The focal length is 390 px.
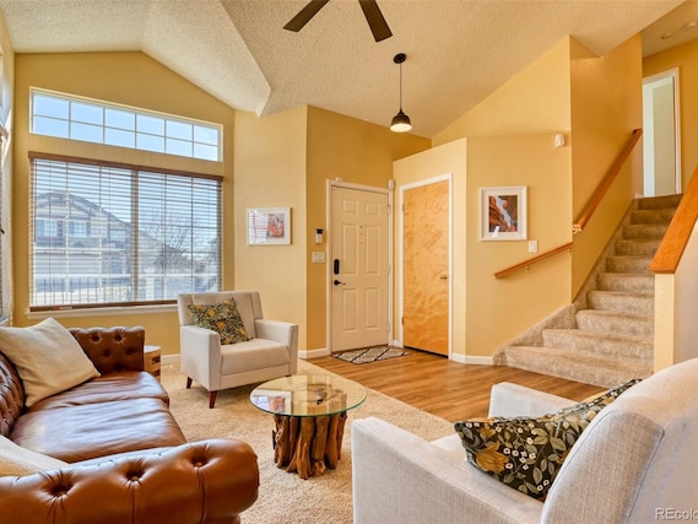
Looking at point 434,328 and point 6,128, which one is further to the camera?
point 434,328

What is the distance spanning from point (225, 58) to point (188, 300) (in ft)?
8.10

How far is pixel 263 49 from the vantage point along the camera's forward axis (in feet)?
12.5

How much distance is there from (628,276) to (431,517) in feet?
14.3

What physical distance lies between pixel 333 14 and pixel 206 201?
2483 mm

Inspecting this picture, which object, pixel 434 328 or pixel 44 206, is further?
pixel 434 328

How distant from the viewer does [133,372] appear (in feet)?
8.36

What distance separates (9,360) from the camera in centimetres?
198

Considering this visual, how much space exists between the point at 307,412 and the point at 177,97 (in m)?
4.10

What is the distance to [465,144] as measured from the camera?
447 centimetres

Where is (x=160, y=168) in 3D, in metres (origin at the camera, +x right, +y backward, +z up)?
(-2.14, -4.33, 1.05)

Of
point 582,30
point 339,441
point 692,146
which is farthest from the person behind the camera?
point 692,146

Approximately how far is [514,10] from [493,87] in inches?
41.8

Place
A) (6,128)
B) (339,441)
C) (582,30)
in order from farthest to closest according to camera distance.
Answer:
(582,30), (6,128), (339,441)

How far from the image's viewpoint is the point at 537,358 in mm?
3999

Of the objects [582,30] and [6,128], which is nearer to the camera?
[6,128]

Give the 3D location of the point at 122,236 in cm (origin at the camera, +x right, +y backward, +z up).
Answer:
(-245, -413, 28)

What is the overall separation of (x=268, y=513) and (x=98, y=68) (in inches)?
178

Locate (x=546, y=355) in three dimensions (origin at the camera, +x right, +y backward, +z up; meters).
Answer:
(2.00, -3.97, -0.95)

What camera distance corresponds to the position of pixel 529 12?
13.2 ft

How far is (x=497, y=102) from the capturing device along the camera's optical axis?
4.98 meters

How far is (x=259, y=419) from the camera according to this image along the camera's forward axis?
2.78 metres

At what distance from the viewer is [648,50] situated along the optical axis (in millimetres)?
6019
